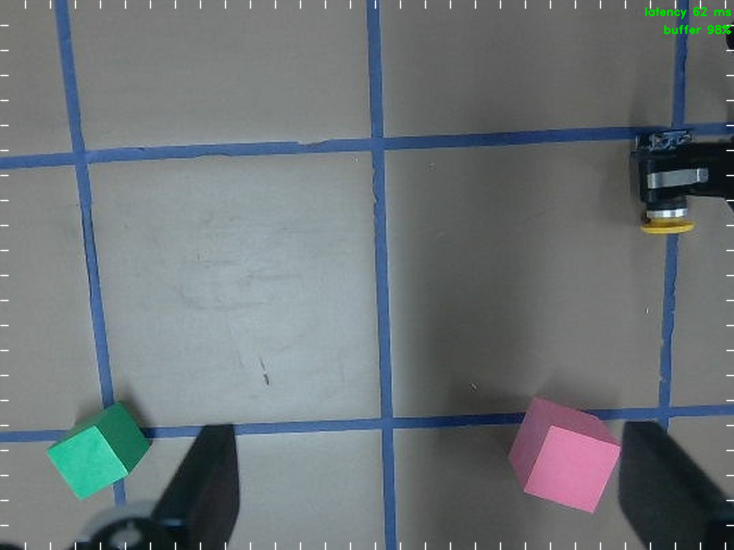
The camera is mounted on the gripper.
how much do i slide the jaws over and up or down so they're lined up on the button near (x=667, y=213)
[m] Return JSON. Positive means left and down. {"left_m": -0.20, "down_m": -0.02}
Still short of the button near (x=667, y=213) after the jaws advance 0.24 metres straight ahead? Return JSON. {"result": true}
